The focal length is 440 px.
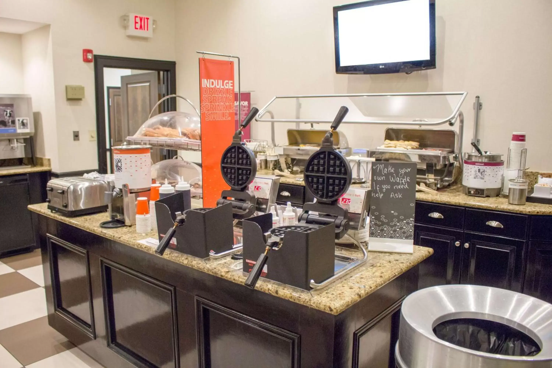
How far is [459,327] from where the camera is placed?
3.91ft

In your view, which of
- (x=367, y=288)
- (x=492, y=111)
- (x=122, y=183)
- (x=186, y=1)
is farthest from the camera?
(x=186, y=1)

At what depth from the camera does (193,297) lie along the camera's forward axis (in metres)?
1.83

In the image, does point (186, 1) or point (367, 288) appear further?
point (186, 1)

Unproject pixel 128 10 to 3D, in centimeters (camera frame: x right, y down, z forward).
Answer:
(-171, -202, 507)

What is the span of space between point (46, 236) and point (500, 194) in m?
3.07

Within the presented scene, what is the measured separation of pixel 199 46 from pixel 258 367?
457 cm

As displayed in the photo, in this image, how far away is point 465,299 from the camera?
4.11ft

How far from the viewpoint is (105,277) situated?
2.32 meters

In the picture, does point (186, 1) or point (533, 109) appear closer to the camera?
point (533, 109)

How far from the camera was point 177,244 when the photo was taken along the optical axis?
1.83 metres

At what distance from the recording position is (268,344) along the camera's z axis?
159 cm

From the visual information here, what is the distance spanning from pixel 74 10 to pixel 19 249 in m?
2.58

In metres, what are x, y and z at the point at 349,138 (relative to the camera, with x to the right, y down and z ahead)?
(0.70, -0.44, 4.15)

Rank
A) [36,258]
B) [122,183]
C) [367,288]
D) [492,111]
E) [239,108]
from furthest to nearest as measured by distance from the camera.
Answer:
[36,258] → [492,111] → [239,108] → [122,183] → [367,288]

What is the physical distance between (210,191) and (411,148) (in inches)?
64.4

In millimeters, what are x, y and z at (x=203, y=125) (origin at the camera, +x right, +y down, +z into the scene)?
(-412, -331, 2477)

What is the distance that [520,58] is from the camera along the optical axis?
323cm

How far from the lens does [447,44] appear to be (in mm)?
3551

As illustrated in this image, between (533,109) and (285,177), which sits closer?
(533,109)

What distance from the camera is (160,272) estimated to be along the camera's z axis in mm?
1980

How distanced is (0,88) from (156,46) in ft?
5.91

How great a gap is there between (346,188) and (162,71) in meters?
4.62
